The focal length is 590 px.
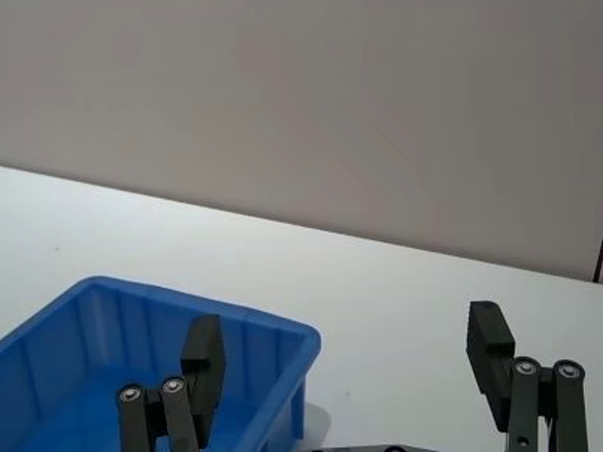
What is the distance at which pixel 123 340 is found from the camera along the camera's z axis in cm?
42.1

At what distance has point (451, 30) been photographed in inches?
19.21

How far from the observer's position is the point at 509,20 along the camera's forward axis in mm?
465

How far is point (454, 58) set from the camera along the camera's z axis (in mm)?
497

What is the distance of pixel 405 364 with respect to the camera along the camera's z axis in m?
0.443

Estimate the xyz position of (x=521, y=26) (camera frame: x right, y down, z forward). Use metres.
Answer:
(0.181, -0.165, 0.463)

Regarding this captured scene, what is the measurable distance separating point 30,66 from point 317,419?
1.774 ft

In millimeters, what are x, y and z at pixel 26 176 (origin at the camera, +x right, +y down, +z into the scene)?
(-340, -62, 738)

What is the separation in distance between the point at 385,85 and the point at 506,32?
0.383 ft

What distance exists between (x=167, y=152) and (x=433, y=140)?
30.2 centimetres

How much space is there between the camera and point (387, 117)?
1.793ft

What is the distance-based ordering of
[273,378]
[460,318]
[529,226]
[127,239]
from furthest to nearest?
1. [127,239]
2. [529,226]
3. [460,318]
4. [273,378]

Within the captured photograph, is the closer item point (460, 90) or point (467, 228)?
point (460, 90)

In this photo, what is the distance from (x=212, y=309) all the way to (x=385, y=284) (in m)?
0.198

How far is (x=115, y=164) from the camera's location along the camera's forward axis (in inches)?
27.77

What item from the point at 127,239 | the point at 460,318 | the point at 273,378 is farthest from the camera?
the point at 127,239

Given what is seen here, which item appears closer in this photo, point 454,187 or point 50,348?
point 50,348

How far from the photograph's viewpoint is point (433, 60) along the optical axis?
0.505 m

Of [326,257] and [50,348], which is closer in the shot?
[50,348]

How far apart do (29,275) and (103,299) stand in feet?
0.583

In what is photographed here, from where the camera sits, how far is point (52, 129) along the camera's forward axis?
0.719 meters

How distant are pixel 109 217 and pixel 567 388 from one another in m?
0.578

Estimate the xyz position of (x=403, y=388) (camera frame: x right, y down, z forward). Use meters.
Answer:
(0.072, 0.114, 0.421)
